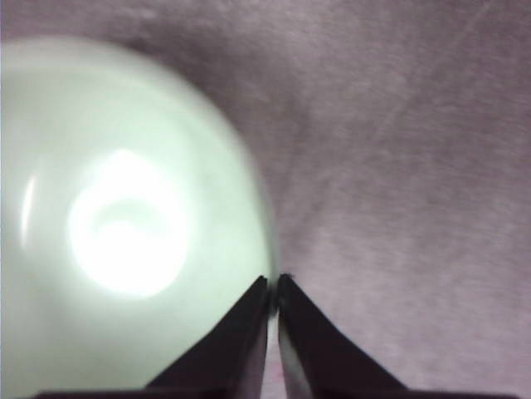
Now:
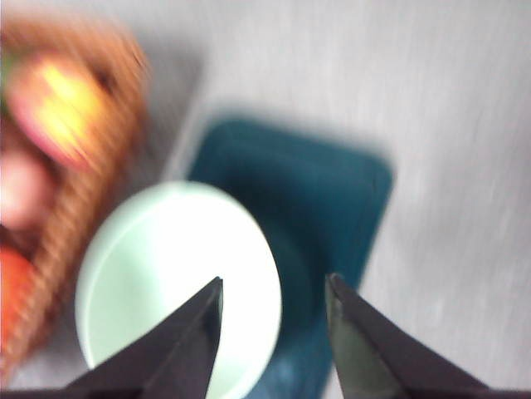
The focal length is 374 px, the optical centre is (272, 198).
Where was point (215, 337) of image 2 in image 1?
on the gripper
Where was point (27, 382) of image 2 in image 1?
out of view
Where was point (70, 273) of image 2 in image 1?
out of view
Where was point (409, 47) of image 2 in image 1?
out of view
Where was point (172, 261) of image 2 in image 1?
out of view
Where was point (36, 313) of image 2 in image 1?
out of view
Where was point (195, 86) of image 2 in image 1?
out of view
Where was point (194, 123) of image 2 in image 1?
out of view
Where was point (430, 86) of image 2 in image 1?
out of view
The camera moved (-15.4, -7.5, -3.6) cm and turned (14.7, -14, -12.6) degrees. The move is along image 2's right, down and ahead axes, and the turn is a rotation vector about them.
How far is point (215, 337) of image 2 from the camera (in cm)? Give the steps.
Match in image 1: it moves with the camera, so can't triangulate
Depth by eye: about 10.9 cm
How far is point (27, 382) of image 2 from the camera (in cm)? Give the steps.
Match in image 1: out of view, so can't triangulate
Depth by eye: about 30.2 cm
